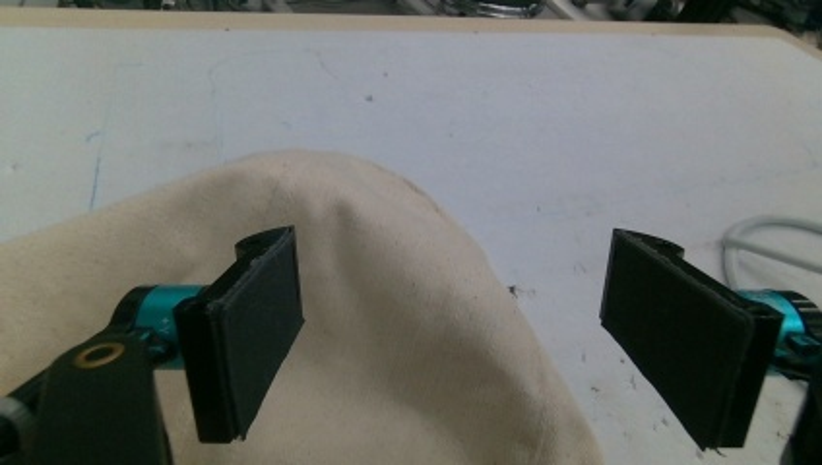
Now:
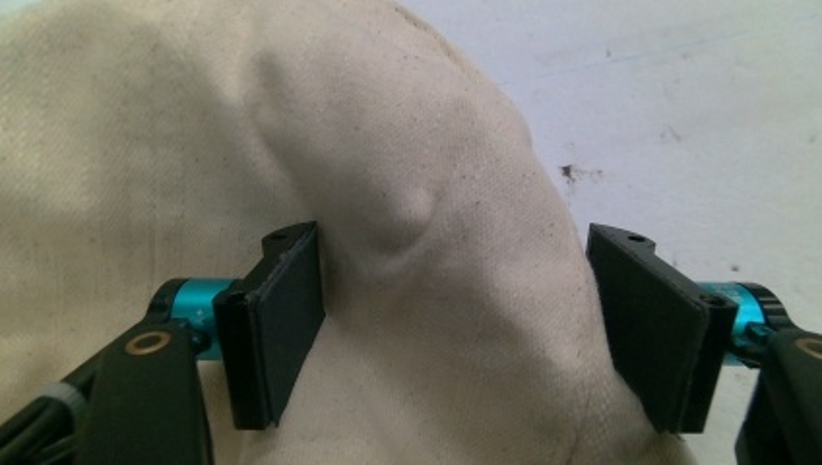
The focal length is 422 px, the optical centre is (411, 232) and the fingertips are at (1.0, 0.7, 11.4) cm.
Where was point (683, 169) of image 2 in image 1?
[588, 292]
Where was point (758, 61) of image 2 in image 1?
[634, 220]
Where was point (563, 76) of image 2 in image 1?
[508, 223]
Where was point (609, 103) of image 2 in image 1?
[539, 244]
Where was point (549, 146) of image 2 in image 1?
[500, 272]
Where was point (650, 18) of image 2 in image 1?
[565, 186]
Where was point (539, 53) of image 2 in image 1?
[492, 206]
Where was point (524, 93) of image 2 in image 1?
[482, 234]
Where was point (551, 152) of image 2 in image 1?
[502, 276]
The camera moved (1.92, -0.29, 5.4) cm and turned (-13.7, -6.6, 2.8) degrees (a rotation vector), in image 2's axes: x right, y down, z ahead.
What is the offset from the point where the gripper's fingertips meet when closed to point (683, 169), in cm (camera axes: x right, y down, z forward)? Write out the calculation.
In image 1: (588, 292)
Lens distortion: small
Corrected for the turn = (588, 292) rotated by (13.7, 6.6, -2.8) degrees = (648, 181)
Shift in x = 648 - 683 = -35 px
Pixels from centre = 648 - 411 = 237 px
Depth = (focal length × move right - pixels from centre × move ahead) / shift = (422 × 1.92 - 237 × 5.4) / (-35) = (810.24 - 1279.8) / (-35) = -469.56 / (-35) = 13.4 cm
Right of the camera = (x - centre x) × depth / focal length = (683 - 411) × 13.4 / 422 = 8.6 cm
Down from the camera = (y - centre y) × depth / focal length = (169 - 232) × 13.4 / 422 = -2.0 cm
From the fingertips = (right, down, depth) - fingertips = (8.6, -2.0, 13.4) - (1.0, 0.7, 11.4) = (7.6, -2.7, 2.0) cm
Between the fingers? no
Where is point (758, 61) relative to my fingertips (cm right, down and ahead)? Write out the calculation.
In image 1: (634, 220)
Lens distortion: small
Corrected for the turn = (634, 220) rotated by (13.7, 6.6, -2.8) degrees = (708, 98)
Shift in x = 708 - 758 = -50 px
Pixels from centre = 708 - 411 = 297 px
Depth = (focal length × move right - pixels from centre × move ahead) / shift = (422 × 1.92 - 297 × 5.4) / (-50) = (810.24 - 1603.8) / (-50) = -793.56 / (-50) = 15.9 cm
Right of the camera ≈ 13.3 cm
Down from the camera ≈ -6.5 cm
From the fingertips = (right, down, depth) - fingertips = (13.3, -6.5, 15.9) - (1.0, 0.7, 11.4) = (12.3, -7.2, 4.5) cm
Between the fingers? no
